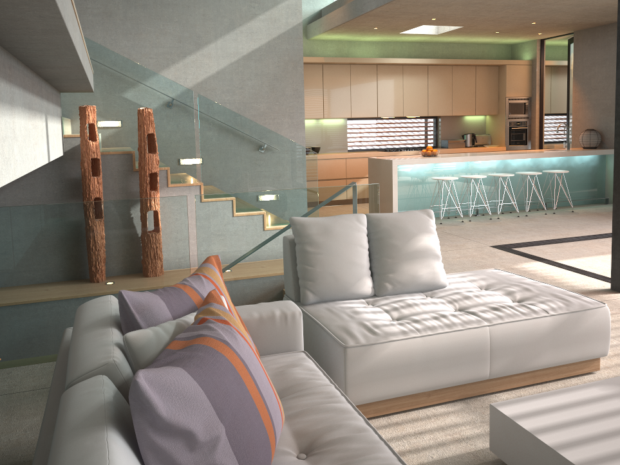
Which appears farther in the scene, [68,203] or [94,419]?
[68,203]

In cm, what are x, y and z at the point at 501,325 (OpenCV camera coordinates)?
(97, 47, 295)

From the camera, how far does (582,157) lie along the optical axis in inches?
365

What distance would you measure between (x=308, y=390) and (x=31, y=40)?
1.75m

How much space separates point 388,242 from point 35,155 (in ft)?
6.95

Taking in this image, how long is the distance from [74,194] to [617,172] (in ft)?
15.6

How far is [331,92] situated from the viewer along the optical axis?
985 centimetres

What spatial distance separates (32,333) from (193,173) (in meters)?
2.60

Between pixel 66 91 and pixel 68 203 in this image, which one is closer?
pixel 68 203

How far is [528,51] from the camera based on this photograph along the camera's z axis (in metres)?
10.9

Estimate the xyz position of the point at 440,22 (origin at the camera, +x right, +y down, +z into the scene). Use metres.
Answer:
(2.02, -3.25, 8.59)

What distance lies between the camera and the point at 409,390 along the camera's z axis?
2.81 metres

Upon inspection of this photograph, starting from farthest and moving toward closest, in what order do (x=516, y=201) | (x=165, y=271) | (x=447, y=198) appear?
(x=516, y=201)
(x=447, y=198)
(x=165, y=271)

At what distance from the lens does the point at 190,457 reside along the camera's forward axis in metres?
1.39

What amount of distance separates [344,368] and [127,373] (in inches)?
48.7

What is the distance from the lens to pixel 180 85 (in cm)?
556

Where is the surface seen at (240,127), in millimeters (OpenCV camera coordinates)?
(-723, -1096, 5834)

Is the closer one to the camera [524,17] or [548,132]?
[524,17]

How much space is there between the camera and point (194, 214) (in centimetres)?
575

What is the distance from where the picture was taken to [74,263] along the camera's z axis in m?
3.52

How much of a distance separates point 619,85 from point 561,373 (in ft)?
8.36

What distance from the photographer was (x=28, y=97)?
3062 millimetres

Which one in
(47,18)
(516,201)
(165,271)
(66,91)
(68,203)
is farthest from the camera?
(516,201)
